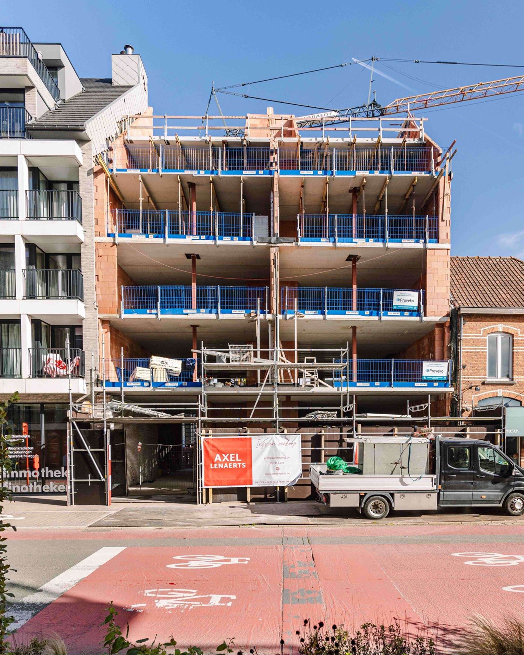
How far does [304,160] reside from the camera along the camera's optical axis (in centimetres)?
2253

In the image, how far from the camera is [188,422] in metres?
16.3

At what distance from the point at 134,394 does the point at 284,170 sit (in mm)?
12094

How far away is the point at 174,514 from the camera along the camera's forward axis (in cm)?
1406

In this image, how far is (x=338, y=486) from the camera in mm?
12747

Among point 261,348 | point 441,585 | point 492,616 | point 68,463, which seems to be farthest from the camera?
point 261,348

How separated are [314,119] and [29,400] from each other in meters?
32.9

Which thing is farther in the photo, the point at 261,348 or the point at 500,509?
the point at 261,348

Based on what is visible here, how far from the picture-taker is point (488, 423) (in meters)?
19.4

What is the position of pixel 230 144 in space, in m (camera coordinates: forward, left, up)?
(21.87, 1.46, 8.61)

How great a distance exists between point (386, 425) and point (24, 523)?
13.2 meters

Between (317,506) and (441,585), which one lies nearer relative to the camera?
(441,585)

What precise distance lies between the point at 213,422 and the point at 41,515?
8.06m

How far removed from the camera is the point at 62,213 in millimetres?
19550

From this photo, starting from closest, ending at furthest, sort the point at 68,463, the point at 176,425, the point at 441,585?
1. the point at 441,585
2. the point at 68,463
3. the point at 176,425

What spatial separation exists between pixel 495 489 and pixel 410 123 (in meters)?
17.9

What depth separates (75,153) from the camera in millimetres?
19158

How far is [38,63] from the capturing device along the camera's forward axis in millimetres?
21073

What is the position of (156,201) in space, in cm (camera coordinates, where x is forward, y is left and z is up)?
(2420, 550, 656)

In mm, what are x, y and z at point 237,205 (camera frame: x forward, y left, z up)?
(24498, 1278, 6482)

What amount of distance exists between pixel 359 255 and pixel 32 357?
14947mm

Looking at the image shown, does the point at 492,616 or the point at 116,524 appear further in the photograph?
the point at 116,524

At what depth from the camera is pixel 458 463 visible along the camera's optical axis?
13.1 meters
